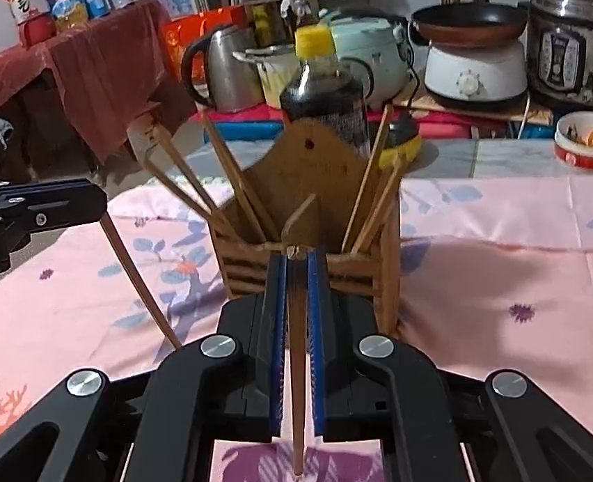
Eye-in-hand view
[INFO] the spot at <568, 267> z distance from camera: 0.39 m.
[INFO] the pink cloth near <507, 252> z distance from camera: 0.43 m.
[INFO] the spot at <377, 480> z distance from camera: 0.27 m.
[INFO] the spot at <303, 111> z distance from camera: 0.34 m.
